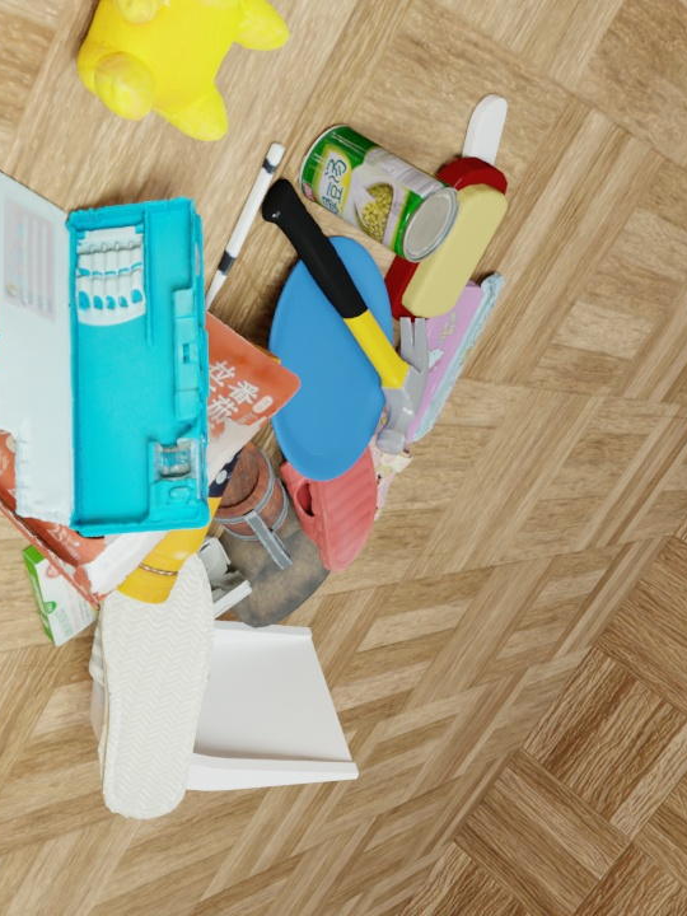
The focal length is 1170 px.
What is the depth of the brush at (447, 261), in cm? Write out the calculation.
Edges: (487, 159), (408, 318)
Real size across the line of sight ≈ 17.5 cm
Size in pixels = √((487 - 408)² + (318 - 159)²) = 178 px
Distance from the camera = focal length × real size / size in pixels = 1170 × 17.5 / 178 = 115.0 cm
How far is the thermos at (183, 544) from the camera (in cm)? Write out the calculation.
Edges: (292, 388), (134, 600)
Real size across the line of sight ≈ 22.5 cm
Size in pixels = √((292 - 134)² + (600 - 388)²) = 264 px
Distance from the camera = focal length × real size / size in pixels = 1170 × 22.5 / 264 = 99.7 cm
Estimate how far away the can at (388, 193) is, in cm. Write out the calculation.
Edges: (307, 150), (446, 236)
Real size across the line of sight ≈ 13.3 cm
Size in pixels = √((446 - 307)² + (236 - 150)²) = 163 px
Distance from the camera = focal length × real size / size in pixels = 1170 × 13.3 / 163 = 95.5 cm
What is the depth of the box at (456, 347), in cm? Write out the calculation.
Edges: (493, 273), (408, 443)
Real size across the line of sight ≈ 21.4 cm
Size in pixels = √((493 - 408)² + (443 - 273)²) = 190 px
Distance from the camera = focal length × real size / size in pixels = 1170 × 21.4 / 190 = 131.8 cm
